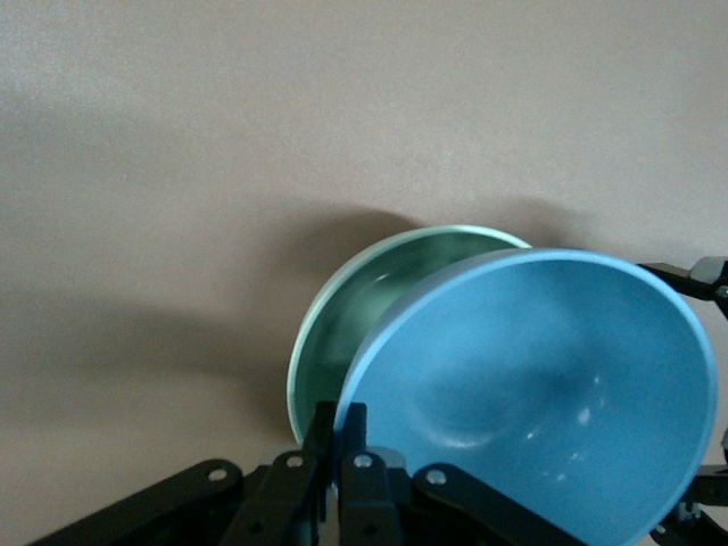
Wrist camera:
How far does the camera sit from the spot at pixel (x=437, y=522) (inches)?
4.1 in
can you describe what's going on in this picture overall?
a black gripper is at the bottom of the view with its fingers at the rim of a tilted blue bowl. a green bowl is partly hidden behind it. the background is a plain beige-grey surface with soft shadows on it.
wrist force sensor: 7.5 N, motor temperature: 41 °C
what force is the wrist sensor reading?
the wrist force sensor reads 7.5 N.
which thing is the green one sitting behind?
the blue bowl
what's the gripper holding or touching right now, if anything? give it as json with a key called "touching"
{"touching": "blue bowl"}
Say the depth of the green bowl near (x=342, y=330). Use inches.
8.5 in
From the blue bowl near (x=545, y=387), how far is the green bowl near (x=342, y=330) (inches)?
3.8 in
